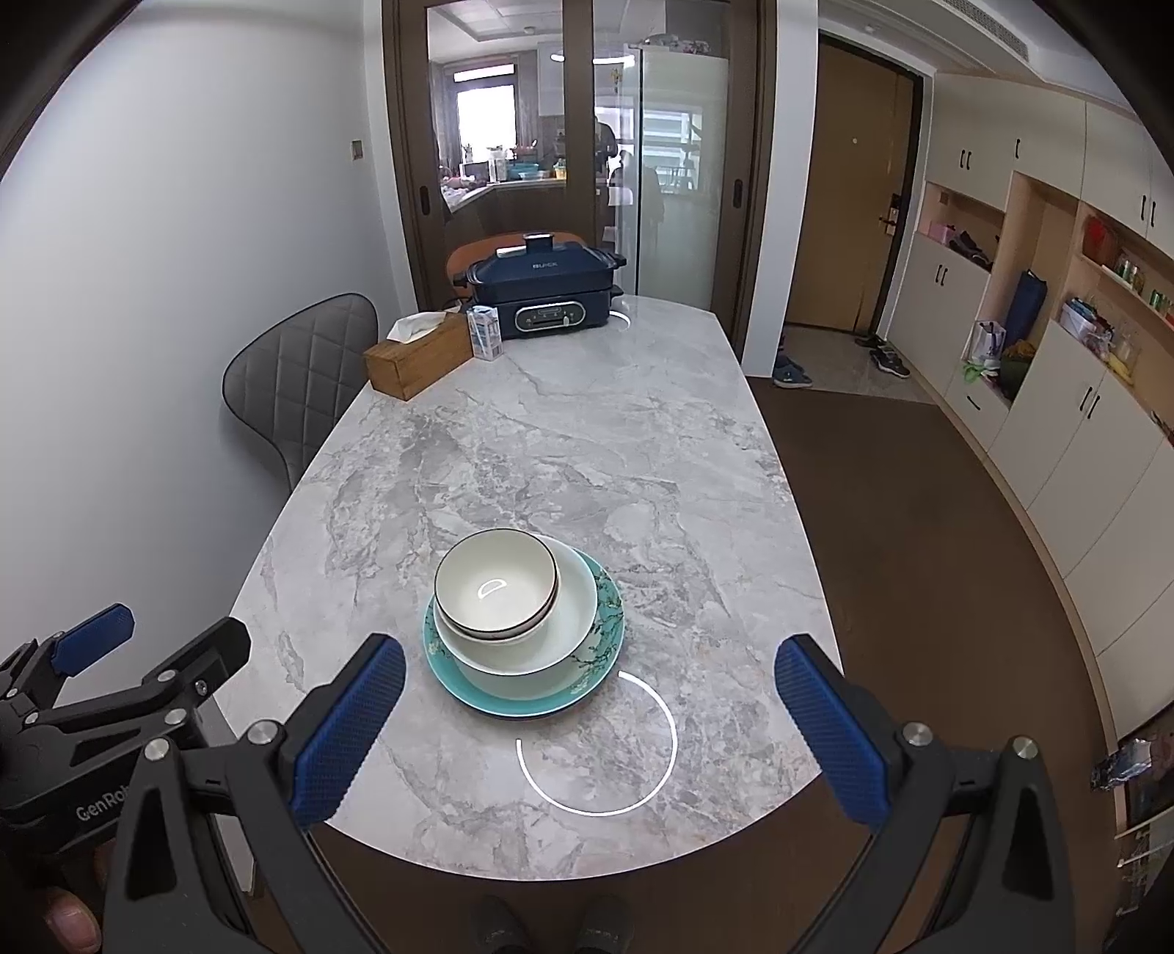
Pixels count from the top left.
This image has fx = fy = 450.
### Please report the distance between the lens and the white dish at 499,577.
406 millimeters

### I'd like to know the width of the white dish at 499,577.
113 millimeters

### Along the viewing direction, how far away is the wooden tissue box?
770 millimeters

